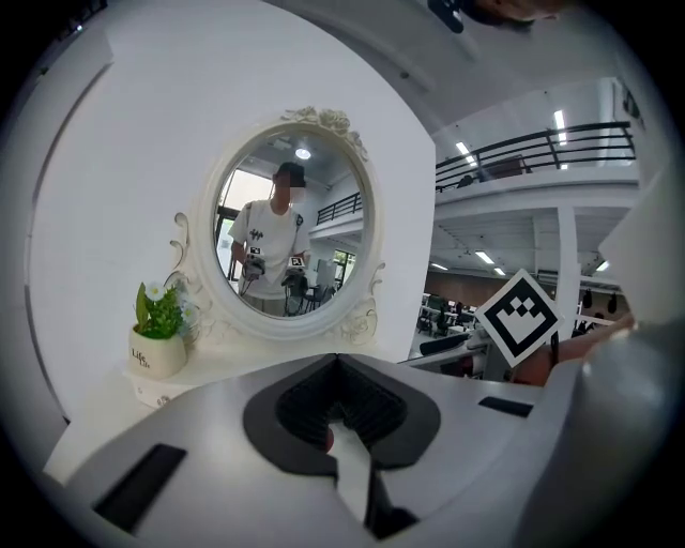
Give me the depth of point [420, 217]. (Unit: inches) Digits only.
27.6
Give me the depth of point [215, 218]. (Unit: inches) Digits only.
12.4
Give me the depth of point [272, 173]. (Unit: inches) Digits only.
15.2
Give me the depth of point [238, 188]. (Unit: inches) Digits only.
13.4
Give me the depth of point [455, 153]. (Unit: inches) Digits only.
147.0
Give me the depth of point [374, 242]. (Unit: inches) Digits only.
20.5
